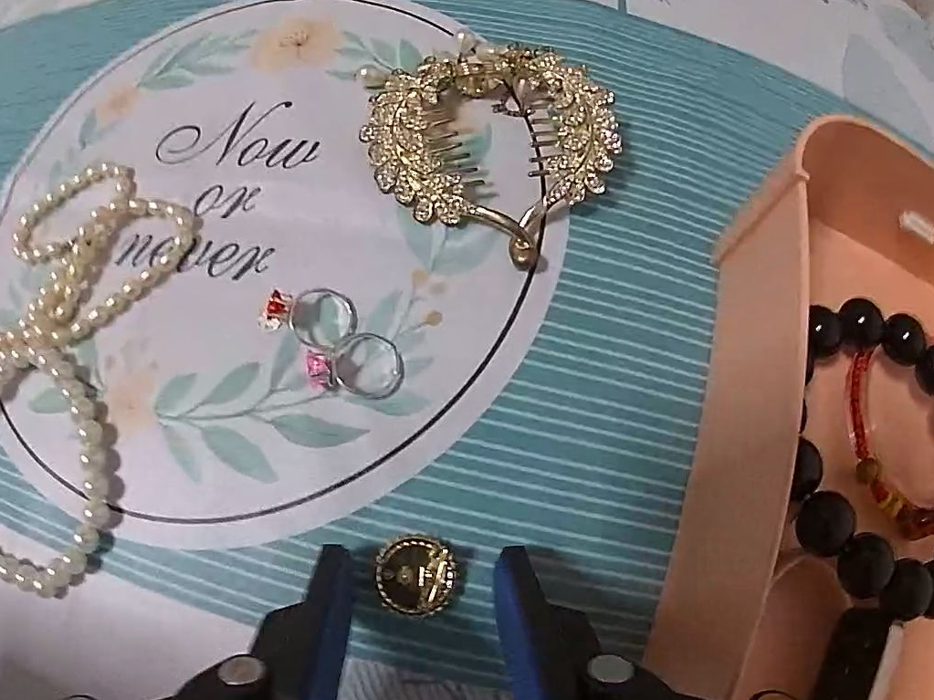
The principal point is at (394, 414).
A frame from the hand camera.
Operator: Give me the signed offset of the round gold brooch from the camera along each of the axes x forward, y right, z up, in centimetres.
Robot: (12.9, -0.1, -3.5)
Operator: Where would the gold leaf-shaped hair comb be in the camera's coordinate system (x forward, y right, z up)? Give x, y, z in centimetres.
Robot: (14.9, 1.9, 8.5)
